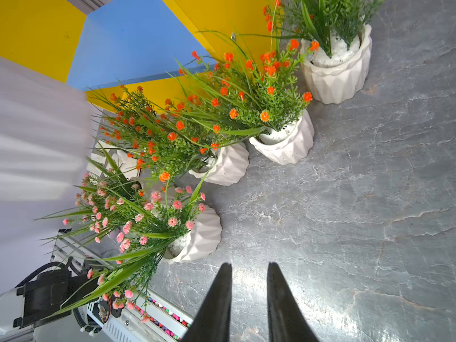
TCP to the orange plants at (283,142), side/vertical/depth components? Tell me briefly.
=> Head 0.046 m right, 0.003 m up and 0.173 m forward.
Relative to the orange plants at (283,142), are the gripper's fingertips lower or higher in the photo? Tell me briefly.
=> The gripper's fingertips are lower in the photo.
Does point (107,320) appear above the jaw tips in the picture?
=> No.
